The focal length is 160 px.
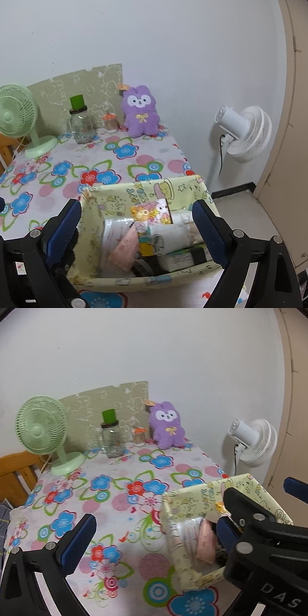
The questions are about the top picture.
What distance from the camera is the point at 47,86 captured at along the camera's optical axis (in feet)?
1.70

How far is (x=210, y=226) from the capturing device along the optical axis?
0.273 feet

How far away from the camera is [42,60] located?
44.8 cm

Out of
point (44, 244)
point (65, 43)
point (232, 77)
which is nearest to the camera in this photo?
point (44, 244)

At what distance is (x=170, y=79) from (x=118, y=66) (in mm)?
228

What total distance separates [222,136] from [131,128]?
41.7 centimetres

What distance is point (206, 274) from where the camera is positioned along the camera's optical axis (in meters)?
0.13

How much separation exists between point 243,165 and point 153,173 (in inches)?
37.25

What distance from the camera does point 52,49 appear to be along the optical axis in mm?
439

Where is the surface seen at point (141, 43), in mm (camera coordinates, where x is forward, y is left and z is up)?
(522, 38, 458)

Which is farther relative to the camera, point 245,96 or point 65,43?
point 245,96

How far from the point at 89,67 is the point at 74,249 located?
64.0 cm

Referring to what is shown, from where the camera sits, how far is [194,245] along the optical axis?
0.17m

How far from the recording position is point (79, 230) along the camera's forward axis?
167mm

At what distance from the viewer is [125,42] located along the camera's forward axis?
508 mm

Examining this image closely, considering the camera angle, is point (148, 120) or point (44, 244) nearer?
point (44, 244)

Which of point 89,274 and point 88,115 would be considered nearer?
point 89,274

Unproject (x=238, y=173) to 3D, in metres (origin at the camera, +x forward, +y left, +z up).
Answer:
(1.096, -0.674, -0.147)

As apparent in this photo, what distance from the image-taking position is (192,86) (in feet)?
2.18

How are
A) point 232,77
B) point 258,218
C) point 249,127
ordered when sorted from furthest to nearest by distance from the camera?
1. point 258,218
2. point 232,77
3. point 249,127

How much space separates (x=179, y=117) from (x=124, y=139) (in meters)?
0.31

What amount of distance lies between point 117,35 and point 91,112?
0.36 metres

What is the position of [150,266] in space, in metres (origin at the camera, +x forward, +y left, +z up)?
(0.172, 0.000, -0.152)
